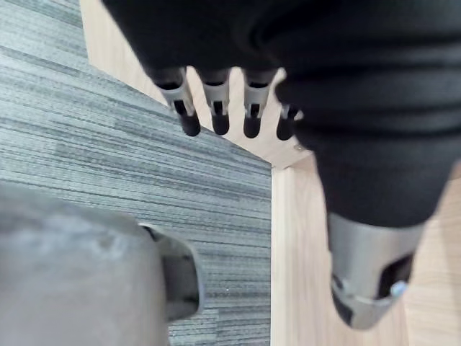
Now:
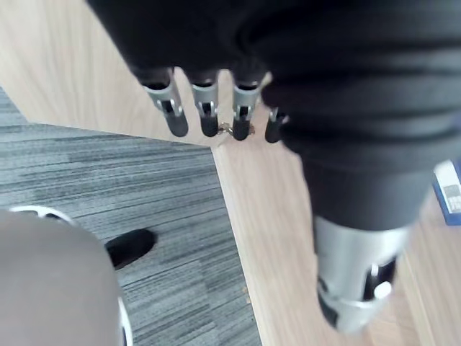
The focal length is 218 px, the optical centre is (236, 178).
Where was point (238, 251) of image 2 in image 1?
[271, 317]
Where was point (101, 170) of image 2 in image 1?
[144, 150]
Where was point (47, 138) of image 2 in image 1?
[101, 94]
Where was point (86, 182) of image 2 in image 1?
[122, 157]
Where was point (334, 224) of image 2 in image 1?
on the gripper
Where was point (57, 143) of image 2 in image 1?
[110, 103]
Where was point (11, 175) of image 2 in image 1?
[42, 117]
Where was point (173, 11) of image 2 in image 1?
on the gripper
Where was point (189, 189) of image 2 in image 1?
[233, 209]
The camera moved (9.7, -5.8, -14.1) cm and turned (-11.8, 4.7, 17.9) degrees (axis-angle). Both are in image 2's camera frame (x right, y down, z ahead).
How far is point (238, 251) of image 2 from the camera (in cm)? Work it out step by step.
Same point in image 1: (271, 317)
Lens distortion: small
With the camera's turn undone = (271, 317) rotated by (11.8, -4.7, -17.9) degrees = (281, 247)
Parallax in x = 281 - 238 = 43 px
Pixels from centre = 281 - 236 = 45 px
Depth = (focal length × move right - pixels from centre × move ahead) / parallax = (218 × 9.7 - 45 × (-14.1)) / 43 = (2114.6 - (-634.5)) / 43 = 2749.1 / 43 = 63.9 cm
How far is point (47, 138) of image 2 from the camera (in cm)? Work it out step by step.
Same point in image 1: (101, 94)
Lens distortion: small
With the camera's turn undone = (101, 94) rotated by (11.8, -4.7, -17.9) degrees = (31, 89)
Parallax in y = 89 - 138 = -49 px
Pixels from centre = 89 - 178 = -89 px
Depth = (focal length × move down - pixels from centre × move ahead) / parallax = (218 × (-5.8) - (-89) × (-14.1)) / (-49) = (-1264.4 - 1254.9) / (-49) = -2519.3 / (-49) = 51.4 cm
